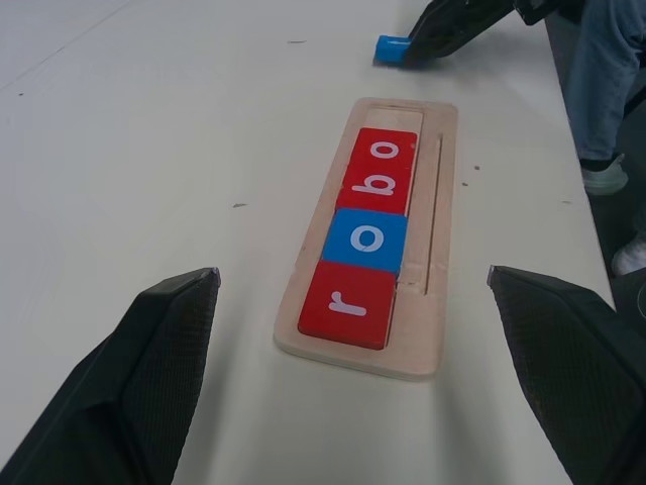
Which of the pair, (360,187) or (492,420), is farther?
(360,187)

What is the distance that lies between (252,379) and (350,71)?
0.768 ft

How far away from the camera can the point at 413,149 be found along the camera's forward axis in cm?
21.0

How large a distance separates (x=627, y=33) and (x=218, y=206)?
1062mm

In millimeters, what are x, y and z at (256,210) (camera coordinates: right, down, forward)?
(-35, -19, 207)

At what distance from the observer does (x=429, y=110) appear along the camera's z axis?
0.246 meters

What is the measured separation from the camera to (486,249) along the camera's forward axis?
0.180 metres

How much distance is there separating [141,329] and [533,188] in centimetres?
19.8

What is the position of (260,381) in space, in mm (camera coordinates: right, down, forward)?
(-24, 50, 149)

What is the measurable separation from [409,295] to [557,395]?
8.5 centimetres

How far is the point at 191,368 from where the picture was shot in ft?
0.273

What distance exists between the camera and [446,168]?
0.211m

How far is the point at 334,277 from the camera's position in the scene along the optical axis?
6.28 inches

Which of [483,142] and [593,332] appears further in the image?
[483,142]

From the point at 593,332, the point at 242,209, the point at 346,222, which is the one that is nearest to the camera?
the point at 593,332

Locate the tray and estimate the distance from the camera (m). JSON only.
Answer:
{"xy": [436, 217], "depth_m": 0.188}

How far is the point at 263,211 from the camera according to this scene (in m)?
0.206

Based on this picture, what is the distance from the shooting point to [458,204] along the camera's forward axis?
19.8 centimetres
